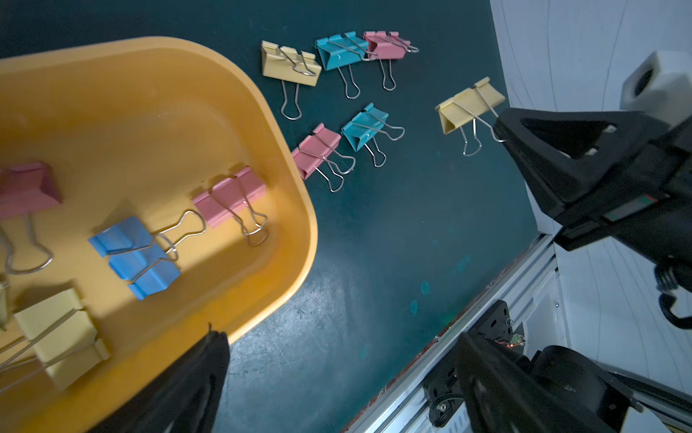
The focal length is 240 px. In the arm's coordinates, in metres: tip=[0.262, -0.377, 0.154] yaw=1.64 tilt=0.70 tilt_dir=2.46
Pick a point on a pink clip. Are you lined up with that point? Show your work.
Pink clip: pixel (239, 188)
Spot straight below the gripper: (285, 293)
Offset right in the picture: about -0.023 m
Offset up in the picture: about 0.069 m
Picture right, in the arm's axes = (cos(yaw), sin(yaw)) = (cos(1.64), sin(1.64)) = (-0.069, 0.998)
Picture up, in the arm's axes = (-sin(yaw), cos(yaw)) = (-0.998, -0.069)
Move = offset right * picture right + offset up * picture up = -0.023 * (-0.069, 0.998) + 0.069 * (-0.998, -0.069) = (-0.067, -0.028) m
New position = tip + move = (0.262, -0.377) + (-0.067, -0.028) = (0.195, -0.405) m
Distance to move = sqrt((-0.067)^2 + (-0.028)^2) = 0.073 m
Lined up (within 0.02 m)? 0.073 >= 0.02, so no
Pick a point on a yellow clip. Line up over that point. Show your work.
Yellow clip: pixel (455, 116)
Spot straight below the gripper: (285, 293)
Offset right in the picture: about 0.128 m
Offset up in the picture: about 0.122 m
Picture right, in the arm's axes = (cos(yaw), sin(yaw)) = (cos(1.64), sin(1.64)) = (-0.069, 0.998)
Picture up, in the arm's axes = (-sin(yaw), cos(yaw)) = (-0.998, -0.069)
Move = offset right * picture right + offset up * picture up = 0.128 * (-0.069, 0.998) + 0.122 * (-0.998, -0.069) = (-0.131, 0.119) m
New position = tip + move = (0.262, -0.377) + (-0.131, 0.119) = (0.131, -0.258) m
Distance to move = sqrt((-0.131)^2 + 0.119^2) = 0.177 m
Lined up already (within 0.02 m)? 0.177 >= 0.02, so no
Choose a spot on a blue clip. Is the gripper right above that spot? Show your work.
Blue clip: pixel (342, 50)
Spot straight below the gripper: (285, 293)
Offset right in the picture: about 0.070 m
Offset up in the picture: about 0.201 m
Picture right, in the arm's axes = (cos(yaw), sin(yaw)) = (cos(1.64), sin(1.64)) = (-0.069, 0.998)
Picture up, in the arm's axes = (-sin(yaw), cos(yaw)) = (-0.998, -0.069)
Move = offset right * picture right + offset up * picture up = 0.070 * (-0.069, 0.998) + 0.201 * (-0.998, -0.069) = (-0.205, 0.056) m
New position = tip + move = (0.262, -0.377) + (-0.205, 0.056) = (0.057, -0.321) m
Distance to move = sqrt((-0.205)^2 + 0.056^2) = 0.213 m
Lined up (within 0.02 m)? 0.213 >= 0.02, so no
